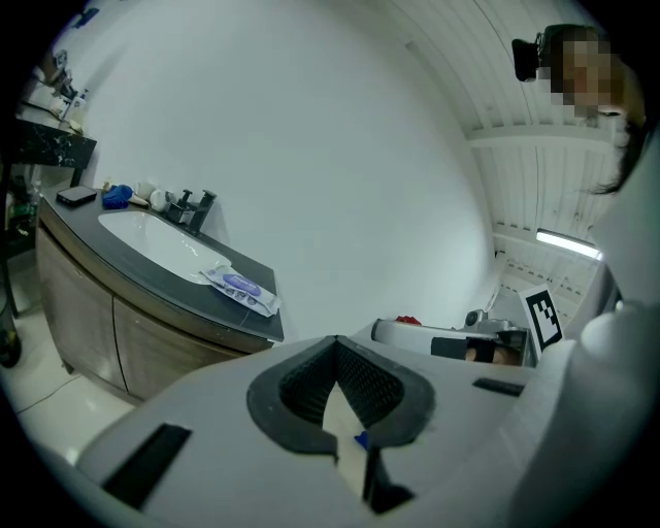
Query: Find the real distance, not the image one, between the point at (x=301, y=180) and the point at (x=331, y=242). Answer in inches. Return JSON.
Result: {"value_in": 13.4}
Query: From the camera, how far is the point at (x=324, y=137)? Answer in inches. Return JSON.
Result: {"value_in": 24.9}
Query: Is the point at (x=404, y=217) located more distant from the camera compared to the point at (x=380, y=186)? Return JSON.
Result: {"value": true}
